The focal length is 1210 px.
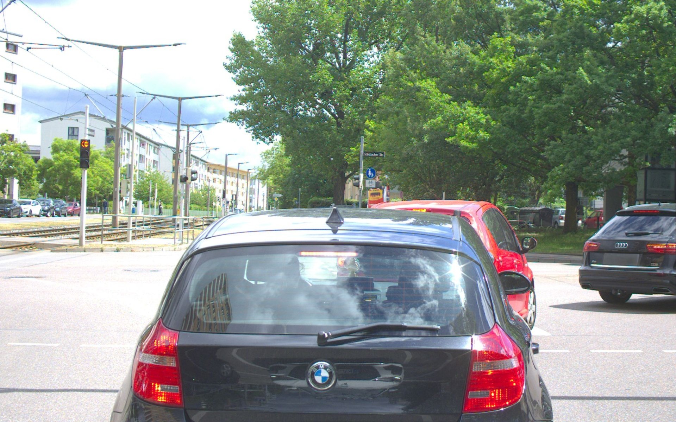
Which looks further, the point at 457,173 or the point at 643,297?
the point at 457,173

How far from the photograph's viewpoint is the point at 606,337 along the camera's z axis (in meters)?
13.1

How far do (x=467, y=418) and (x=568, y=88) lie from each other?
42355 mm

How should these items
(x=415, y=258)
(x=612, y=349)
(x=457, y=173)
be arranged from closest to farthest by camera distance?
(x=415, y=258)
(x=612, y=349)
(x=457, y=173)

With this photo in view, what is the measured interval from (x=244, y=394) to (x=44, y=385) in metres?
5.50

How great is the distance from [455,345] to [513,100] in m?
42.6

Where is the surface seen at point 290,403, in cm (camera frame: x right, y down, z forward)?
(-15, 67, 410)

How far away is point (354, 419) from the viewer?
13.4 feet

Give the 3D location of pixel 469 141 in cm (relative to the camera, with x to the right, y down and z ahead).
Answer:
(485, -234, 4369)

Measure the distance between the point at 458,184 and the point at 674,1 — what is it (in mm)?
15630

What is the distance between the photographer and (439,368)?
411cm

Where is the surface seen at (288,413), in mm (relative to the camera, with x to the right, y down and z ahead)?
(-159, 697, 4097)

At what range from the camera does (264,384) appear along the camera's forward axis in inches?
164

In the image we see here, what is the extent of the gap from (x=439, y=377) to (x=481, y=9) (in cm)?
4723

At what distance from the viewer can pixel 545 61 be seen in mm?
44663

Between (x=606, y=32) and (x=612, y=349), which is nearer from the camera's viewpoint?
(x=612, y=349)

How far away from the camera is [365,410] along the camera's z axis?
4.11 meters

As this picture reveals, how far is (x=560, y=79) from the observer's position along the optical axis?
42041mm

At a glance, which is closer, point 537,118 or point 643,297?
point 643,297

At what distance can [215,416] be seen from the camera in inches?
162

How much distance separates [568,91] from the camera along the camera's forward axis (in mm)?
45265

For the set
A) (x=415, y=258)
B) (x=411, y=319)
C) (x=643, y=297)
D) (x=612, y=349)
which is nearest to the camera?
(x=415, y=258)

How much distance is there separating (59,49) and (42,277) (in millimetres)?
13025
